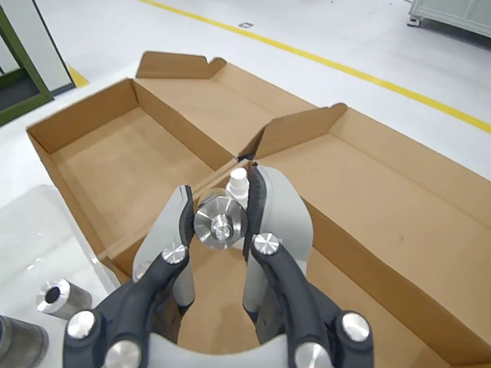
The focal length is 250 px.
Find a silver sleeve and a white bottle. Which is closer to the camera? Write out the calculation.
Silver sleeve: pixel (60, 296), depth ≈ 27.3 cm
White bottle: pixel (239, 181), depth ≈ 23.5 cm
Compare the depths: 23.5 < 27.3
Answer: white bottle
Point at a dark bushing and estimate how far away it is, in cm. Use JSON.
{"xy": [4, 346], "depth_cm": 23.3}
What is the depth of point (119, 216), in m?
0.385
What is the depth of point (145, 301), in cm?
7.3
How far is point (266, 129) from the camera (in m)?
0.327
